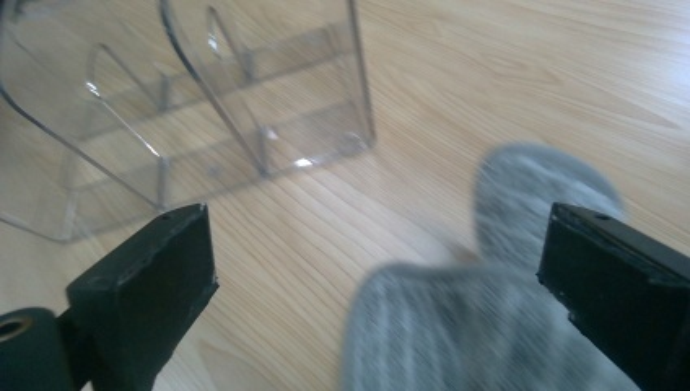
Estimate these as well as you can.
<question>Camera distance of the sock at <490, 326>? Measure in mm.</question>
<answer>Maybe 180 mm.</answer>
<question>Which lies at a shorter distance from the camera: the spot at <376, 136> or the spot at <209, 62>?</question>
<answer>The spot at <376, 136> sits closer.</answer>
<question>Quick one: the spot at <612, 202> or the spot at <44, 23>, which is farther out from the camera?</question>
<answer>The spot at <44, 23>, I'd say.</answer>
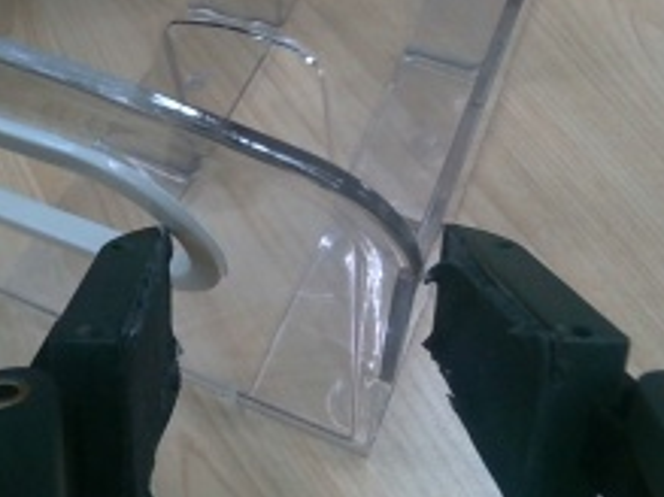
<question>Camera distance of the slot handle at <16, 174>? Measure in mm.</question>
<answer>Maybe 256 mm.</answer>
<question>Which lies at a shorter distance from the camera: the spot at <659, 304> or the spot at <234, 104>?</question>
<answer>The spot at <659, 304> sits closer.</answer>
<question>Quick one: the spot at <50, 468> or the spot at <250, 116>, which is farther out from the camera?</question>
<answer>The spot at <250, 116>, I'd say.</answer>
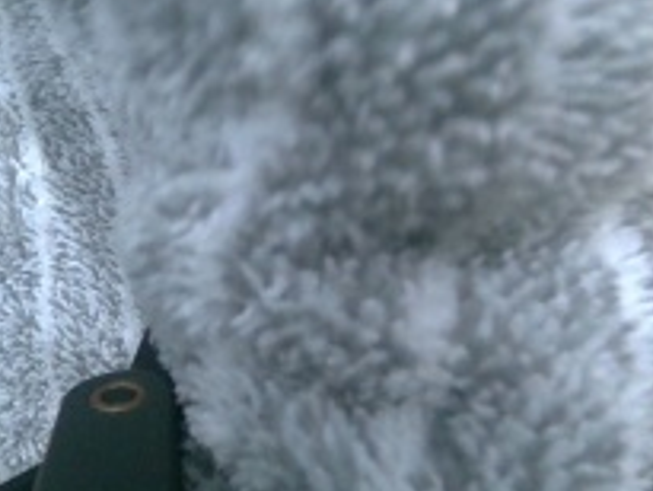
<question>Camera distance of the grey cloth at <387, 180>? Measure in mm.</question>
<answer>Maybe 63 mm.</answer>
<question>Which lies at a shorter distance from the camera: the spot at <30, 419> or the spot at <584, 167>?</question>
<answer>The spot at <584, 167> sits closer.</answer>
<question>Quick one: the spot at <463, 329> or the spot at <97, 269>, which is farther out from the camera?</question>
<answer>The spot at <97, 269>, I'd say.</answer>
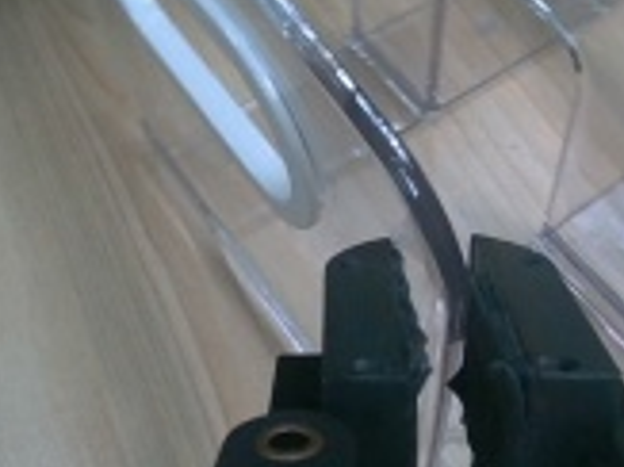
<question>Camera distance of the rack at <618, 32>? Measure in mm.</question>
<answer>Maybe 282 mm.</answer>
